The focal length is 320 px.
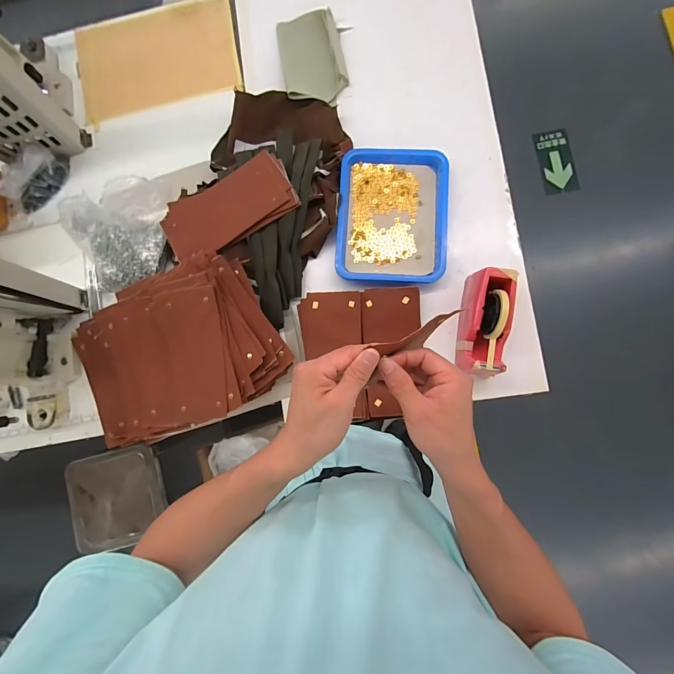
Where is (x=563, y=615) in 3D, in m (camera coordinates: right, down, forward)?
(0.216, 0.266, 0.310)

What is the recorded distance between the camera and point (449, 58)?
0.71 meters

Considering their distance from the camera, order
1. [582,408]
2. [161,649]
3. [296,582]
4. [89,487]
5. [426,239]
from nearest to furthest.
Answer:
[161,649], [296,582], [426,239], [89,487], [582,408]

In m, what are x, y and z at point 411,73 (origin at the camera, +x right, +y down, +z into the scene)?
(0.165, -0.585, 0.721)

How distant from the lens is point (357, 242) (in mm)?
685

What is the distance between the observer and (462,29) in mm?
708

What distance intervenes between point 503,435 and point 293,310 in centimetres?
205.1

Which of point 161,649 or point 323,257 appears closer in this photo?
point 161,649

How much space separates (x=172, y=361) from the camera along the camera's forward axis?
2.062 feet

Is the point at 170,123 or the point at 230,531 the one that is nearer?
the point at 230,531

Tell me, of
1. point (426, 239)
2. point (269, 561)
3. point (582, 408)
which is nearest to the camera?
point (269, 561)

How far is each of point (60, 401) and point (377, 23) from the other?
1.08m

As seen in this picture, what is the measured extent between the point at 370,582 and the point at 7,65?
1.01m

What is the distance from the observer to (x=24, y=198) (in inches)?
29.41

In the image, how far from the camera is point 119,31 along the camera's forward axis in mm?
764

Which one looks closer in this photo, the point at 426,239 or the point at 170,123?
the point at 426,239

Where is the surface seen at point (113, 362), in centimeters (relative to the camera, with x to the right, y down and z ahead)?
(-46.1, 5.2, 67.0)

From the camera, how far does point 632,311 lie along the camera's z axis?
1.56m

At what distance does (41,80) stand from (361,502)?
1.13m

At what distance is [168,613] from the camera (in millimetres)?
231

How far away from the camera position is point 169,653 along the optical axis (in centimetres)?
20.0

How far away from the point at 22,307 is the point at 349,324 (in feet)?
2.19

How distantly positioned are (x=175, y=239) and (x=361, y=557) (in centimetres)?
65.3
